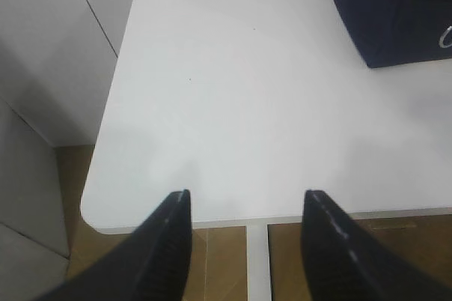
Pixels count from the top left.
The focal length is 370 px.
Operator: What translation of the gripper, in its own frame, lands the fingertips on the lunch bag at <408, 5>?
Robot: right 14.1 centimeters / up 5.0 centimeters / forward 23.3 centimeters
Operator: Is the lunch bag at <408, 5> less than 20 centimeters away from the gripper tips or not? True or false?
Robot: false
